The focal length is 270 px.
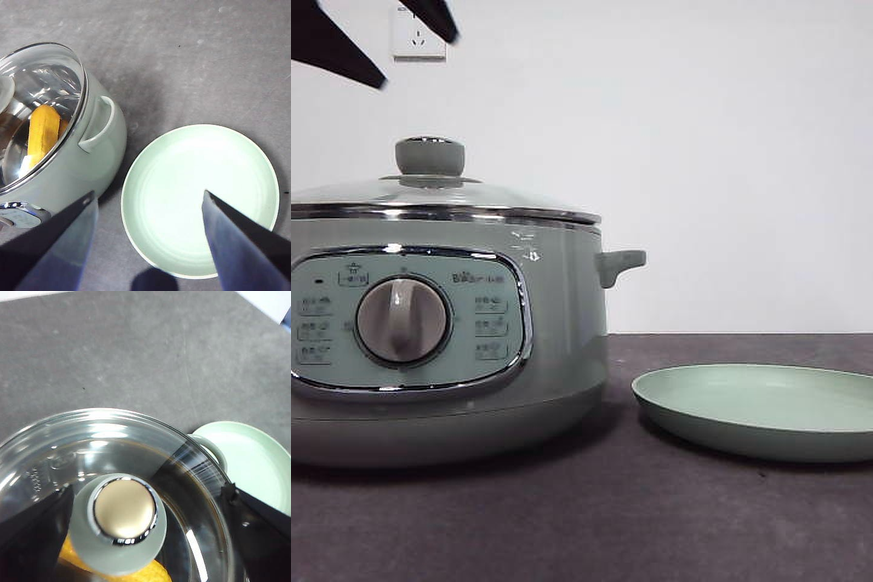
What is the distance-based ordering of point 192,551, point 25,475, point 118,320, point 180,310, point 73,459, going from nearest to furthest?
point 25,475
point 73,459
point 192,551
point 118,320
point 180,310

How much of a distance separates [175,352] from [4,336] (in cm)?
34.5

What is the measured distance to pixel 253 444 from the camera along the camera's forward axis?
1.601ft

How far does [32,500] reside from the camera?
10.42 inches

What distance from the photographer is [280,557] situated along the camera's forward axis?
0.085 m

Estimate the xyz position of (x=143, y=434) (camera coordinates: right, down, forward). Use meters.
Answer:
(-0.002, -0.002, 0.292)

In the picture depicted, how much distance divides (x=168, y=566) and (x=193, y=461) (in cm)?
12.1

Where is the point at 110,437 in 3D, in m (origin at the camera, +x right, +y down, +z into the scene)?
(-0.037, 0.001, 0.290)

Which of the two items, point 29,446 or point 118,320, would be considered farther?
point 118,320

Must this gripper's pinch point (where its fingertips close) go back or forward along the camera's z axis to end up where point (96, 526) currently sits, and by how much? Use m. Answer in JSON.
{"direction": "forward", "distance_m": 0.039}

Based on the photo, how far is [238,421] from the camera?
0.527 meters

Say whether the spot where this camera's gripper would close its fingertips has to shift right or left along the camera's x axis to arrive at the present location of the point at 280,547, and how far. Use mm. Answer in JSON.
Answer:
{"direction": "right", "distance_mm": 40}

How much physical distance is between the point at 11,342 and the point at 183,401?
344mm

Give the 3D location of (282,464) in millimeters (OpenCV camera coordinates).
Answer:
(233, 48, 468)

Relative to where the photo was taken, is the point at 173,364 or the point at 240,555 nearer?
the point at 240,555

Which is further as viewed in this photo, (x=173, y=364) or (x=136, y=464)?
(x=173, y=364)

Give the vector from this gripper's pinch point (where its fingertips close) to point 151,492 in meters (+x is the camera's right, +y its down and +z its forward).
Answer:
(0.003, 0.012, 0.058)

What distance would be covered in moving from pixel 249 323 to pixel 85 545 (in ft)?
2.507

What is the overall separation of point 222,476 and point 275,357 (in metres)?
0.536

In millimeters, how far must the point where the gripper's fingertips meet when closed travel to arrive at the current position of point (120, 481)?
60

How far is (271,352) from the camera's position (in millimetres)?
696

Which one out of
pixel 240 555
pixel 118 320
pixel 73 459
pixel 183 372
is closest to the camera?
pixel 240 555

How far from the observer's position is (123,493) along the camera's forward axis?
0.185m

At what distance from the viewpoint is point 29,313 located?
1.927ft

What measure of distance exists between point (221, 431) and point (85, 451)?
0.280m

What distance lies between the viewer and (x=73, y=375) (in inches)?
19.98

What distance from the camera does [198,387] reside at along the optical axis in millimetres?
562
